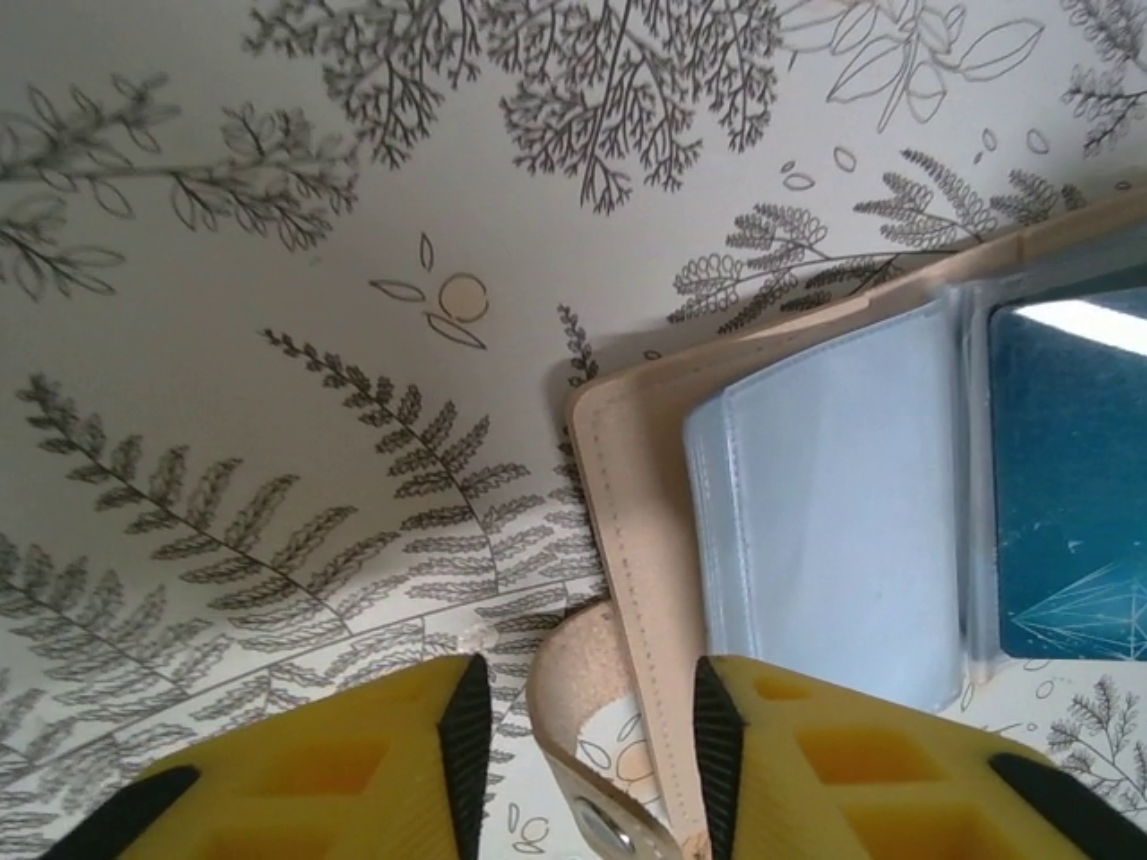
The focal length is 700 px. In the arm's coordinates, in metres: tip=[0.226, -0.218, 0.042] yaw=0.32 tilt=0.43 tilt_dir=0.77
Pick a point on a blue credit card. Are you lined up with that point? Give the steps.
Blue credit card: pixel (1069, 357)
Spot straight below the gripper: (521, 585)
Error right in the picture ≈ 0.104 m
Error up in the picture ≈ 0.035 m
Picture right, in the arm's axes = (cos(yaw), sin(yaw)) = (cos(0.32), sin(0.32)) = (0.949, 0.315)
Picture up, in the arm's axes = (-sin(yaw), cos(yaw)) = (-0.315, 0.949)
Move = error right · picture right + error up · picture up = 0.104 · (0.949, 0.315) + 0.035 · (-0.315, 0.949) = (0.088, 0.066) m
Target = tip + move = (0.226, -0.218) + (0.088, 0.066) = (0.314, -0.152) m
Distance to move = √(0.088² + 0.066²) = 0.110 m
Lined up (within 0.02 m)? 0.110 ≥ 0.02, so no
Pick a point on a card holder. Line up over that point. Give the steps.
Card holder: pixel (821, 457)
Spot straight below the gripper: (521, 585)
Error right in the picture ≈ 0.053 m
Error up in the picture ≈ 0.019 m
Picture right, in the arm's axes = (cos(yaw), sin(yaw)) = (cos(0.32), sin(0.32)) = (0.949, 0.315)
Picture up, in the arm's axes = (-sin(yaw), cos(yaw)) = (-0.315, 0.949)
Move = error right · picture right + error up · picture up = 0.053 · (0.949, 0.315) + 0.019 · (-0.315, 0.949) = (0.044, 0.035) m
Target = tip + move = (0.226, -0.218) + (0.044, 0.035) = (0.270, -0.183) m
Distance to move = √(0.044² + 0.035²) = 0.056 m
Lined up to begin with (within 0.02 m)? 0.056 ≥ 0.02, so no
